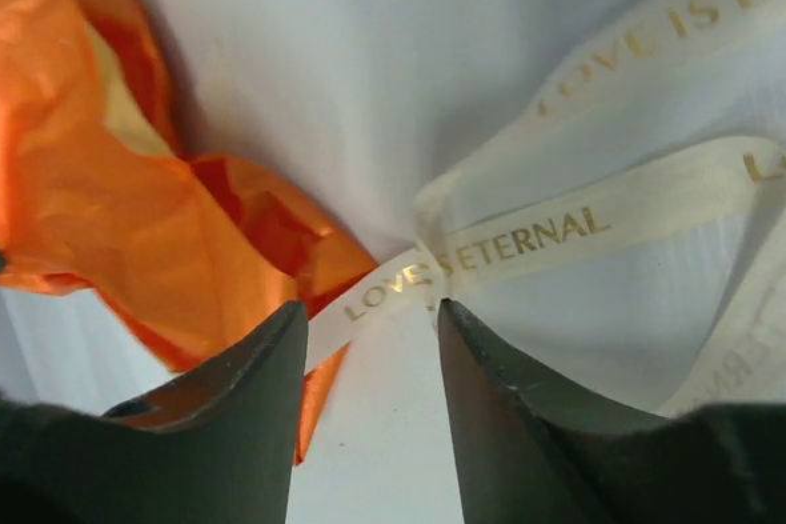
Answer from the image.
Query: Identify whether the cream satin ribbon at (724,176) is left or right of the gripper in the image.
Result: right
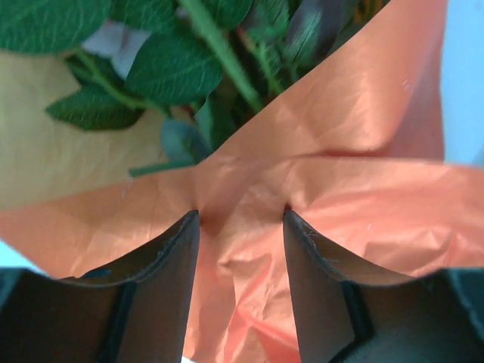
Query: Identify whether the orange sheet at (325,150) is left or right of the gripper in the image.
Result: right
